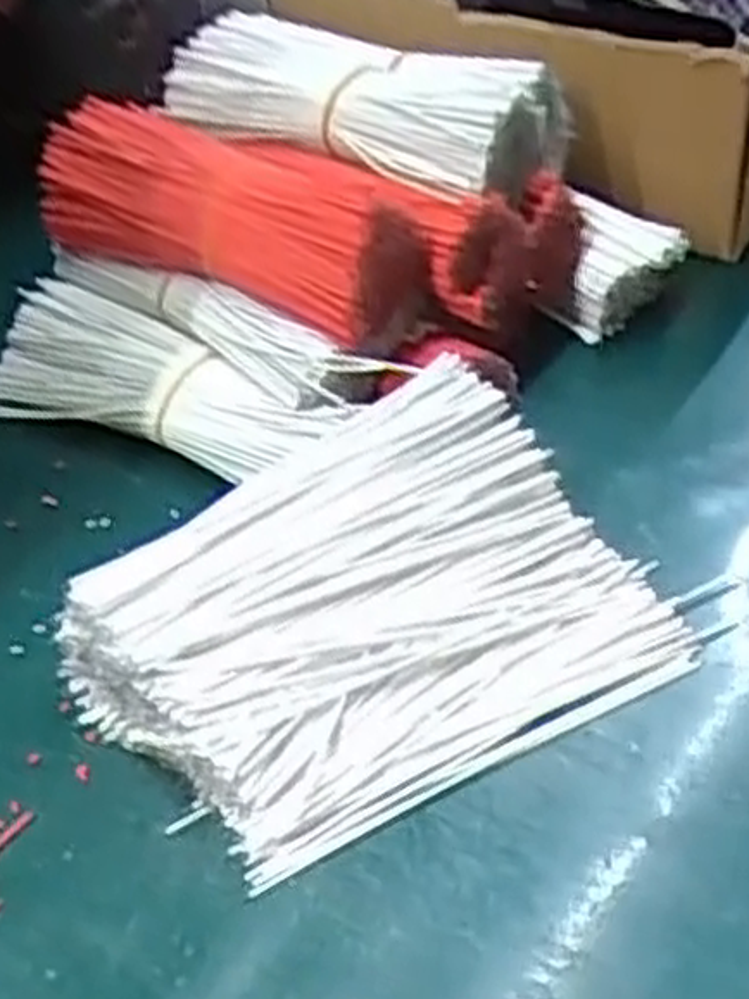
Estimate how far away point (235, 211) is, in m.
0.423
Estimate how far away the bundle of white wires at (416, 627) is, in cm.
36.8
